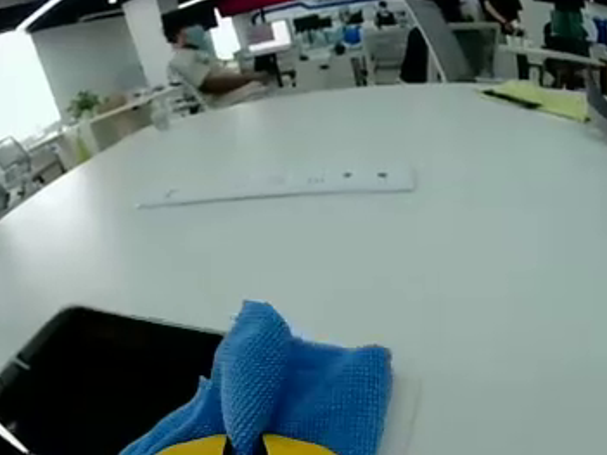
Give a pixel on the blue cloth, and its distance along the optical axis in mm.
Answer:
(298, 388), 118 mm

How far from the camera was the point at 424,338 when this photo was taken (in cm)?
16.3

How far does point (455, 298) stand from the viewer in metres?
0.18

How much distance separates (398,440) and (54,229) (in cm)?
47.5

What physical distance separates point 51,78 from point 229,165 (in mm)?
5390

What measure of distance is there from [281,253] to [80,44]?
6.16 m

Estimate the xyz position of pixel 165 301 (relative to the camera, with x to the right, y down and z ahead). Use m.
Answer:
(-0.089, 0.048, 0.221)

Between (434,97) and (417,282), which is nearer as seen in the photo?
(417,282)

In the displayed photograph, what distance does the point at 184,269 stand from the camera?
254 millimetres

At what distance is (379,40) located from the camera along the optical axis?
235.7 centimetres

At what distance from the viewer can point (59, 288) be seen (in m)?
0.26

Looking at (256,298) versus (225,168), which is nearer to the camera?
(256,298)

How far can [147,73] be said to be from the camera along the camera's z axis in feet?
17.34

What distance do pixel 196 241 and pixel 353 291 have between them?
0.478 feet

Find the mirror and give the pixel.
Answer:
(85, 412)

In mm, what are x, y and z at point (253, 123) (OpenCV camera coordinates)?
(-87, -196, 662)

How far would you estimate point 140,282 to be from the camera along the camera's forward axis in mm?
246

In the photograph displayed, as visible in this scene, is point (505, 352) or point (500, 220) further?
point (500, 220)

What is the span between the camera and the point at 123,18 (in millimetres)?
5216
